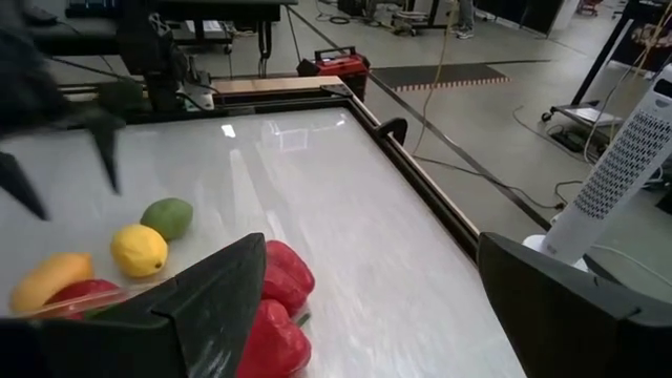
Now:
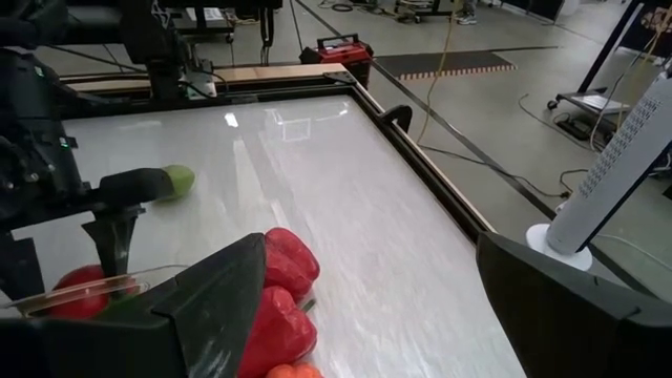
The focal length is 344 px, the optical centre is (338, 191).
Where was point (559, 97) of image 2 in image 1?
[553, 109]
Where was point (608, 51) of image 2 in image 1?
[600, 65]
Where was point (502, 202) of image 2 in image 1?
[498, 213]
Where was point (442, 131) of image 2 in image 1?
[438, 143]
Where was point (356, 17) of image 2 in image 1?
[353, 29]
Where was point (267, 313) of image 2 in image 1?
[261, 327]
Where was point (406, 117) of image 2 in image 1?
[402, 129]
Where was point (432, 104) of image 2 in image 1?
[427, 115]
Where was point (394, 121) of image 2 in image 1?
[389, 133]
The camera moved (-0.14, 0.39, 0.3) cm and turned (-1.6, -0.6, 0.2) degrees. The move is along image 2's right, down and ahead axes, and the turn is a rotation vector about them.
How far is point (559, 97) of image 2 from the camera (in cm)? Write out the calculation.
Same point in image 1: (553, 109)
Lens distortion: small
Without the rotation = (553, 109) rotated by (1.6, 0.6, -0.2) degrees = (559, 97)
Disparity in x = 559 - 559 = 0 px, too small to triangulate
Estimated depth ~ 315.5 cm
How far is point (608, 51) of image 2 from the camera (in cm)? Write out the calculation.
Same point in image 1: (600, 65)
Lens distortion: small
Without the rotation = (600, 65) rotated by (1.6, 0.6, -0.2) degrees = (608, 52)
Disparity in y = 52 - 51 = 1 px, too small to triangulate
Estimated depth ~ 301.9 cm
